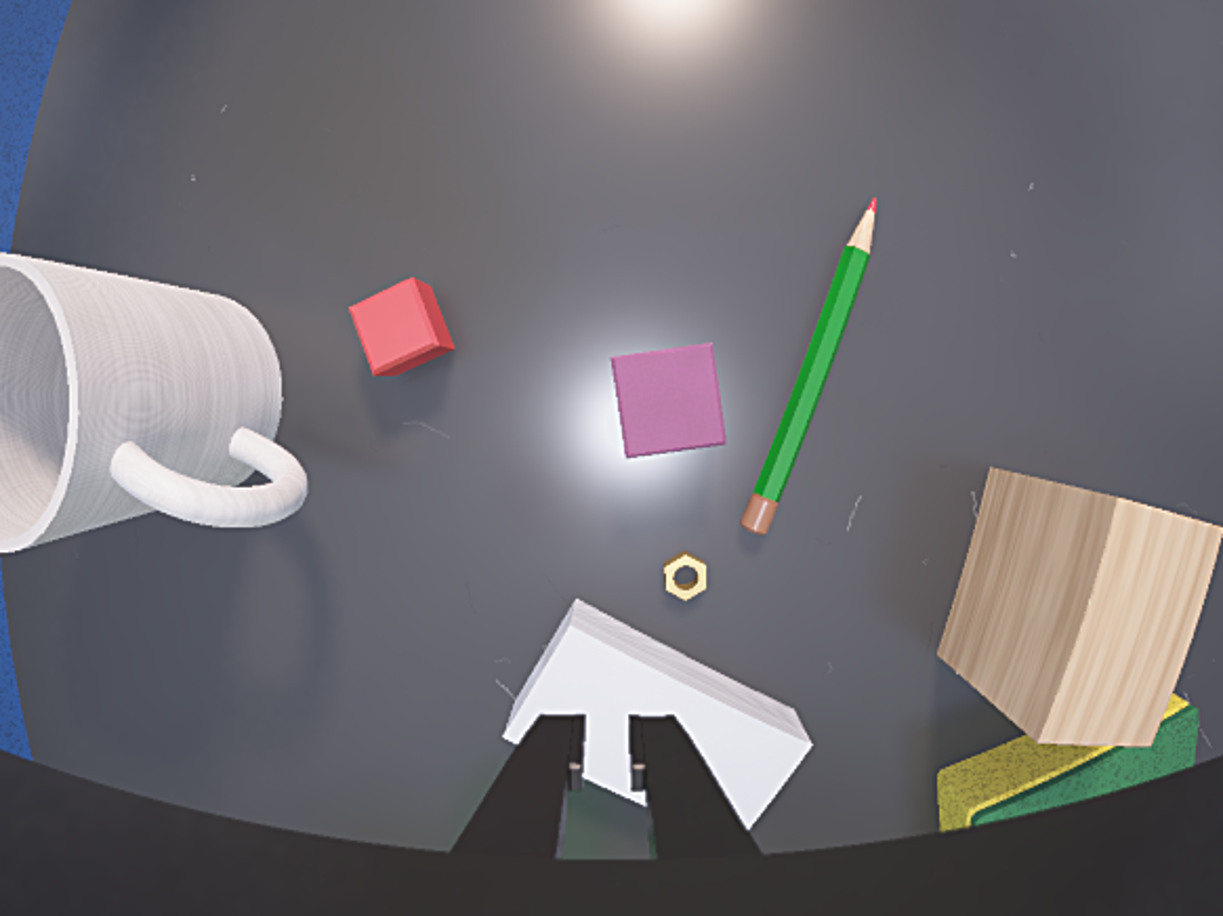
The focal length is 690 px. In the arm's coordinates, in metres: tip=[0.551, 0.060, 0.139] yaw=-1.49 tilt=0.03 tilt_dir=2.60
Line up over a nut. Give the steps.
Nut: at (690, 587)
Spot straight below the gripper: (614, 569)
Error right in the picture ≈ 0.024 m
Error up in the picture ≈ -0.004 m
Picture right, in the arm's axes = (cos(yaw), sin(yaw)) = (cos(-1.49), sin(-1.49)) = (0.081, -0.997)
Picture up, in the arm's axes = (-sin(yaw), cos(yaw)) = (0.997, 0.081)
Move = error right × picture right + error up × picture up = 0.024 × (0.081, -0.997) + (-0.004) × (0.997, 0.081) = (-0.002, -0.024) m
Target = tip + move = (0.551, 0.060) + (-0.002, -0.024) = (0.549, 0.036) m
Length of the move = √((-0.002)² + (-0.024)²) = 0.024 m
Already lined up (within 0.02 m)? 0.024 ≥ 0.02, so no
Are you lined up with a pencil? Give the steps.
Pencil: at (810, 379)
Spot straight below the gripper: (614, 569)
Error right in the picture ≈ 0.059 m
Error up in the picture ≈ 0.062 m
Picture right, in the arm's axes = (cos(yaw), sin(yaw)) = (cos(-1.49), sin(-1.49)) = (0.081, -0.997)
Picture up, in the arm's axes = (-sin(yaw), cos(yaw)) = (0.997, 0.081)
Move = error right × picture right + error up × picture up = 0.059 × (0.081, -0.997) + 0.062 × (0.997, 0.081) = (0.067, -0.054) m
Target = tip + move = (0.551, 0.060) + (0.067, -0.054) = (0.618, 0.006) m
Length of the move = √(0.067² + (-0.054)²) = 0.086 m
Lined up (within 0.02 m)? 0.086 ≥ 0.02, so no
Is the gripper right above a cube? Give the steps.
Cube: at (402, 328)
Spot straight below the gripper: (614, 569)
Error right in the picture ≈ -0.063 m
Error up in the picture ≈ 0.076 m
Picture right, in the arm's axes = (cos(yaw), sin(yaw)) = (cos(-1.49), sin(-1.49)) = (0.081, -0.997)
Picture up, in the arm's axes = (-sin(yaw), cos(yaw)) = (0.997, 0.081)
Move = error right × picture right + error up × picture up = -0.063 × (0.081, -0.997) + 0.076 × (0.997, 0.081) = (0.071, 0.069) m
Target = tip + move = (0.551, 0.060) + (0.071, 0.069) = (0.622, 0.129) m
Length of the move = √(0.071² + 0.069²) = 0.099 m
Lined up (within 0.02 m)? 0.099 ≥ 0.02, so no
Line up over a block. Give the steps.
Block: at (658, 681)
Spot straight below the gripper: (614, 569)
Error right in the picture ≈ 0.014 m
Error up in the picture ≈ -0.028 m
Picture right, in the arm's axes = (cos(yaw), sin(yaw)) = (cos(-1.49), sin(-1.49)) = (0.081, -0.997)
Picture up, in the arm's axes = (-sin(yaw), cos(yaw)) = (0.997, 0.081)
Move = error right × picture right + error up × picture up = 0.014 × (0.081, -0.997) + (-0.028) × (0.997, 0.081) = (-0.027, -0.016) m
Target = tip + move = (0.551, 0.060) + (-0.027, -0.016) = (0.524, 0.044) m
Length of the move = √((-0.027)² + (-0.016)²) = 0.031 m
Already lined up (within 0.02 m)? 0.031 ≥ 0.02, so no
